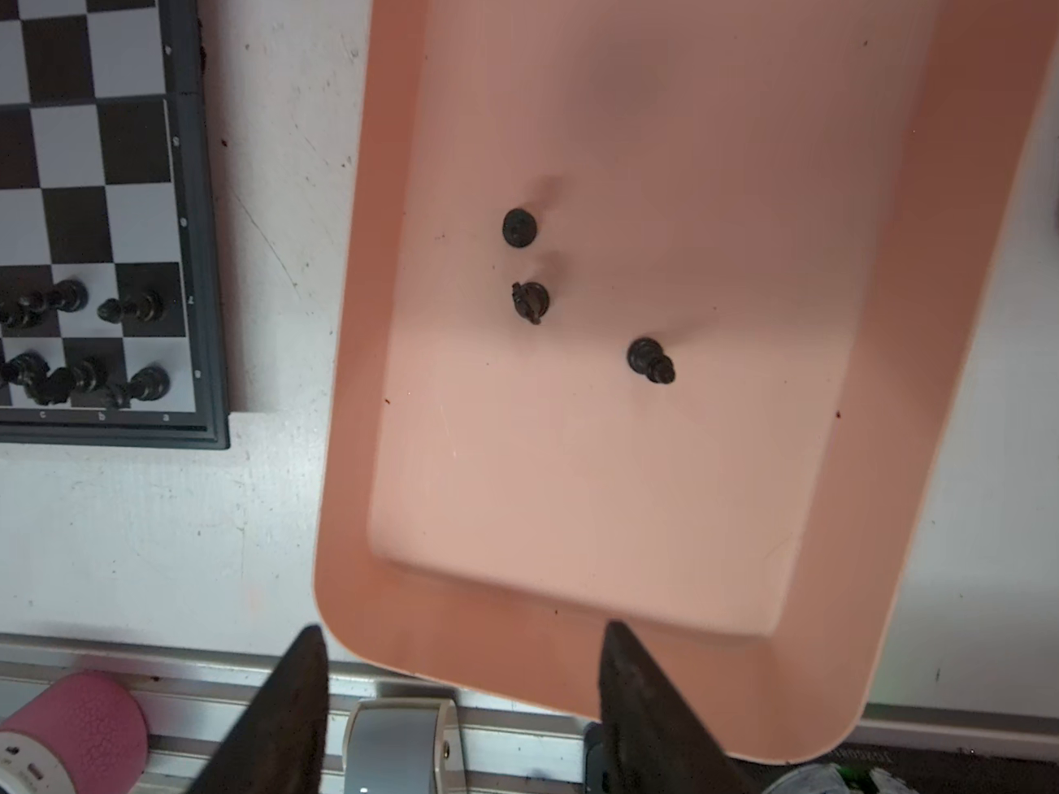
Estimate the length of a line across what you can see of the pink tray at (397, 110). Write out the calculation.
Physical size ≈ 18.7 cm
Edges: (349, 250), (978, 314)
Apparent size = sqrt((978 - 349)^2 + (314 - 250)^2) = 632 px
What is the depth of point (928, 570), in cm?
20.6
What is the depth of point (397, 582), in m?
0.228
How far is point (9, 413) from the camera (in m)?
0.229
